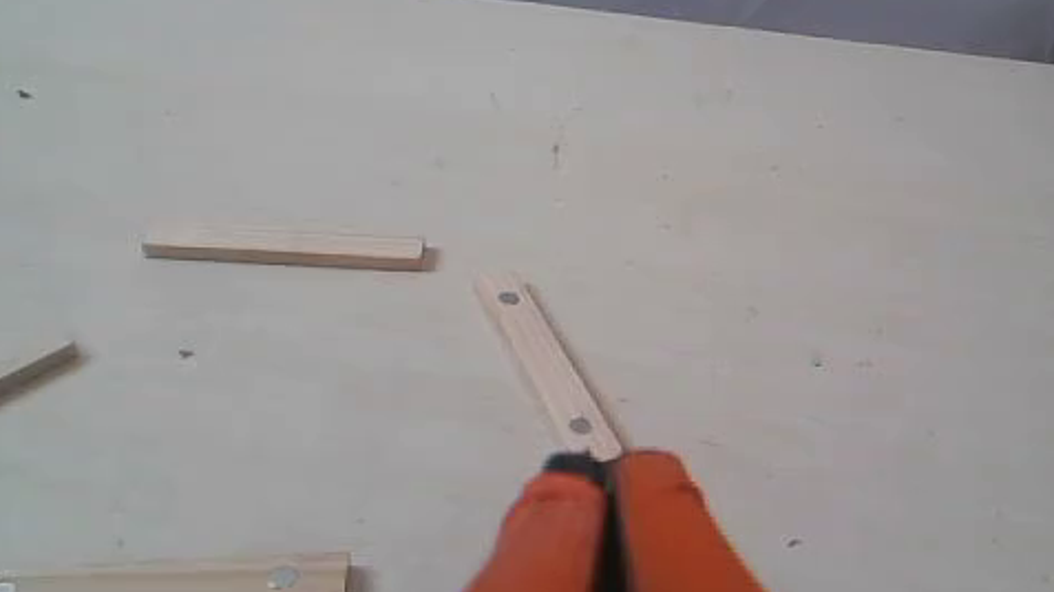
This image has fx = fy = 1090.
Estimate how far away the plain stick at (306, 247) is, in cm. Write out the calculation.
Physical span ≈ 11.3 cm
Edges: (147, 239), (425, 254)
Apparent span = √((425 − 147)² + (254 − 239)²) = 278 px
Depth = focal length × physical span / apparent span = 1090 × 11.3 / 278 = 44.3 cm
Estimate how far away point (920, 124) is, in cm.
59.5
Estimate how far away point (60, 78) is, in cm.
57.2
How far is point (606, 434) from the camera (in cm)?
37.9
